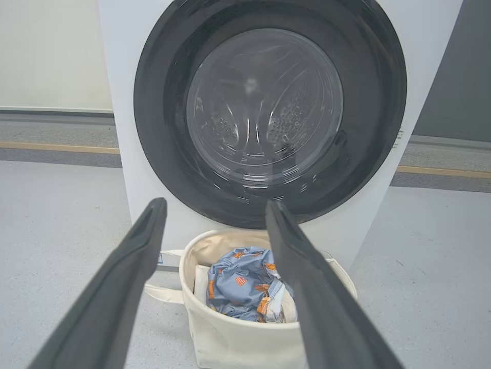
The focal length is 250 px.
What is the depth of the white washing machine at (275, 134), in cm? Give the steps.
True size ≈ 59.5 cm
Edges: (117, 134), (410, 134)
Size in pixels = 410 − 117 = 293 px
Distance from the camera = focal length × true size / size in pixels = 250 × 59.5 / 293 = 50.8 cm
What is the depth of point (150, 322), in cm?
61.8
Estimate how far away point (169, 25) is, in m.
0.40
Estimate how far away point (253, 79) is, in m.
0.47
